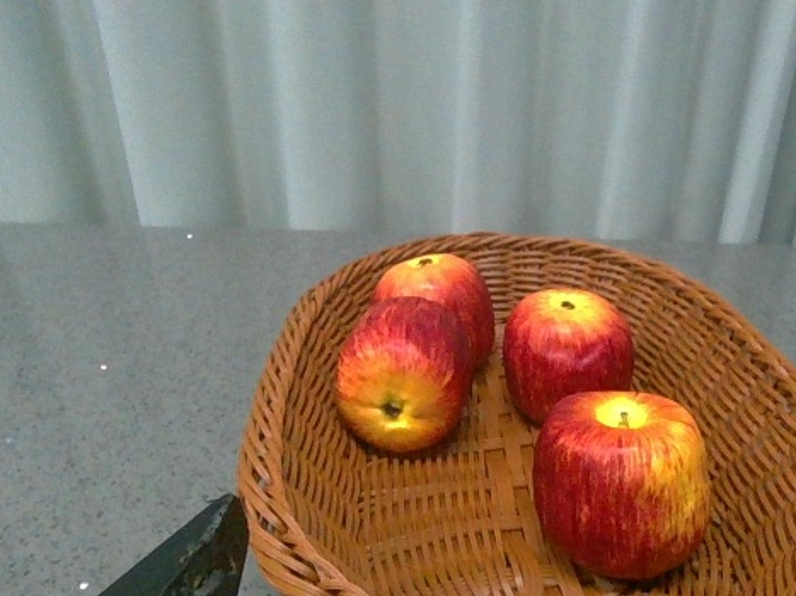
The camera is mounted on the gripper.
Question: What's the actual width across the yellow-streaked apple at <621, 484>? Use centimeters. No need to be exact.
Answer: 6

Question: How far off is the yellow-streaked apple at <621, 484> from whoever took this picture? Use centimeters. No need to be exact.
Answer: 24

